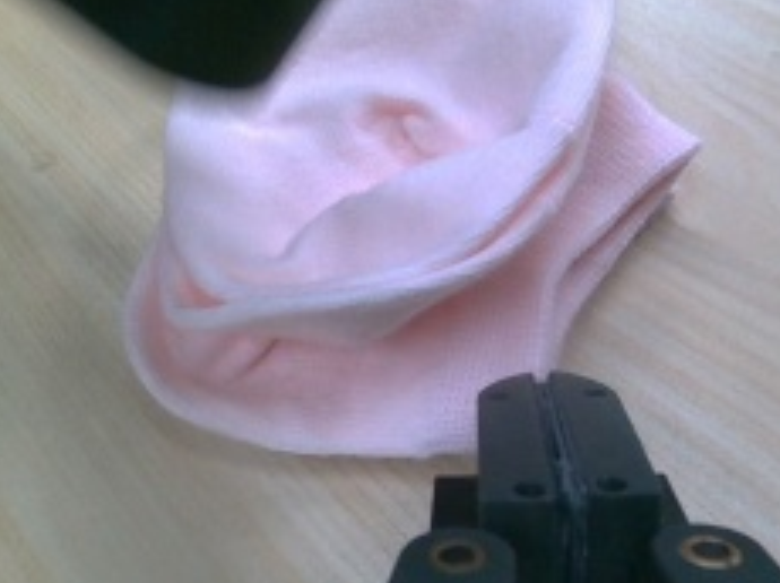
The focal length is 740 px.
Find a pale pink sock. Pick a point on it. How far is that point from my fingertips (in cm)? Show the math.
Where the fingertips would meet: at (535, 435), depth ≈ 11.2 cm
Pale pink sock: at (415, 194), depth ≈ 10.7 cm
Ahead = object depth − fingertip depth = 10.7 − 11.2 = -0.5 cm
Right of the fingertips ≈ -1.8 cm
Down from the fingertips ≈ -3.5 cm
Distance = √(ahead² + right² + down²) = √((-0.5)² + (-1.8)² + (-3.5)²) = 4.0 cm
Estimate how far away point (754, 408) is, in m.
0.118
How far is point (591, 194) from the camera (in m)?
0.121
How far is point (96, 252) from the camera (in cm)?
14.6
